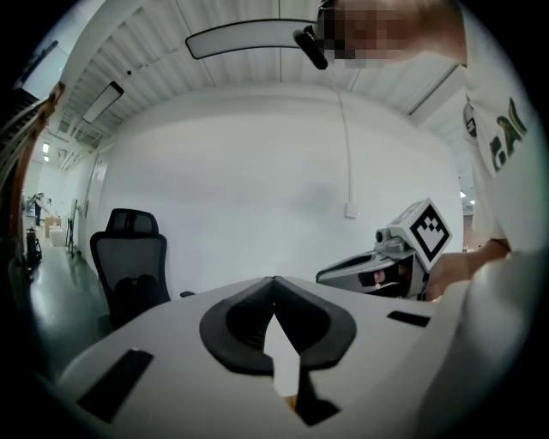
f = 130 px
1. Q: distance between the surface at (291, 206) and the surface at (290, 214), in metres? Reply in plain English.
Somewhere around 0.053 m.
2. What's the depth of the surface at (291, 206) in this frame, in metres? Reply in plain English.
It's 0.778 m away.
3. Depth-wise, the surface at (180, 134) or the surface at (371, 225): which comes first? Reply in plain English.
That's the surface at (371, 225).
4. What's the distance to the surface at (316, 263) from the camera position, in metres? Reply in plain English.
About 0.731 m.
